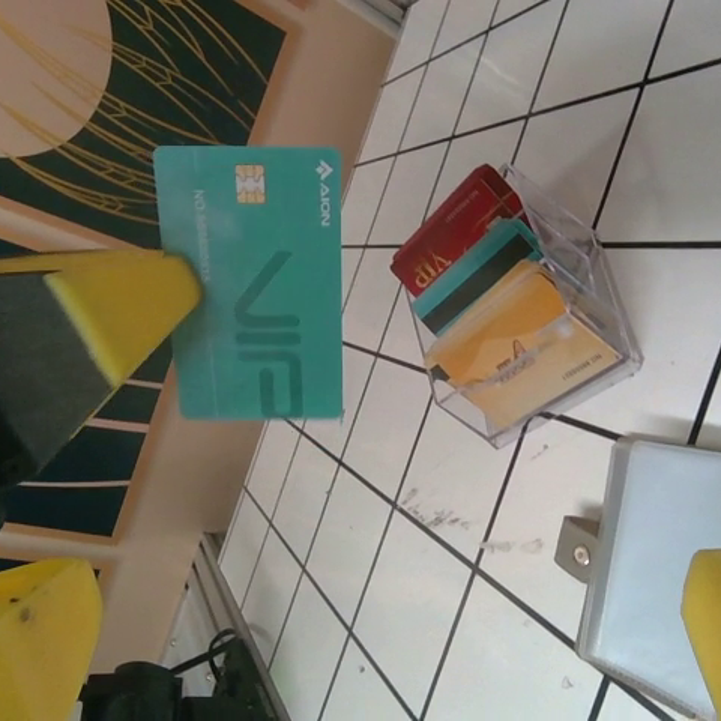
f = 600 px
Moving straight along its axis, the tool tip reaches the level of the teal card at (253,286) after eleven centimetres.
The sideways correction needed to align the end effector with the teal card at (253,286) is four centimetres left.
